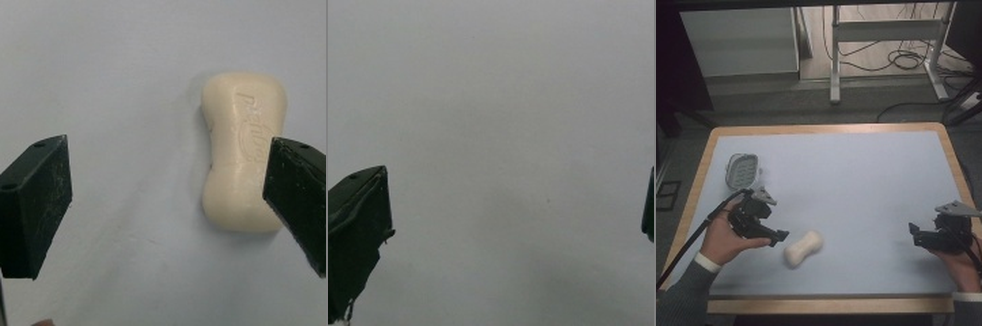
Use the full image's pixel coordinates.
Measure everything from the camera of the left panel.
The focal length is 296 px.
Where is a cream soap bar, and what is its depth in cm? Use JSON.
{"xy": [243, 148], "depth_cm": 15.9}
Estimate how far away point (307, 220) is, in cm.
8.4
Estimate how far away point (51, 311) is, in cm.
16.2
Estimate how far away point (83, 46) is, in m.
0.201
